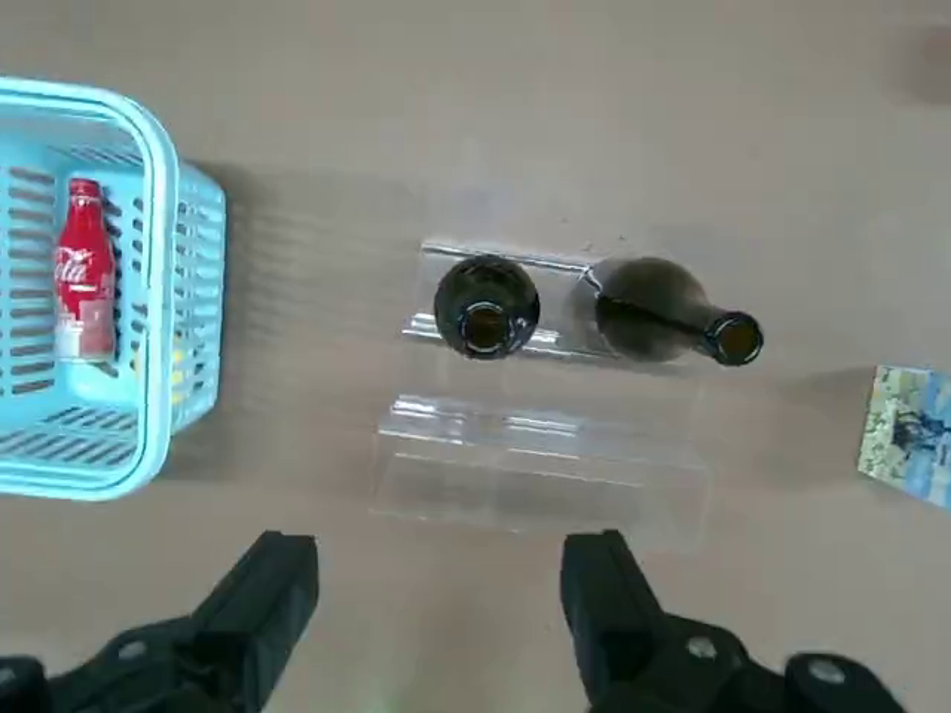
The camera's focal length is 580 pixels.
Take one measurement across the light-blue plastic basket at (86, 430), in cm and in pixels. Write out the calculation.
True size ≈ 31.5 cm
Opposite edges: (112, 94), (112, 498)
Apparent size = 498 - 94 = 404 px
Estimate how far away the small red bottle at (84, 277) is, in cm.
58.6
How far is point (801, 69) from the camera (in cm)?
57.7
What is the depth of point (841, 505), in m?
0.640
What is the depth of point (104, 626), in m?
0.675
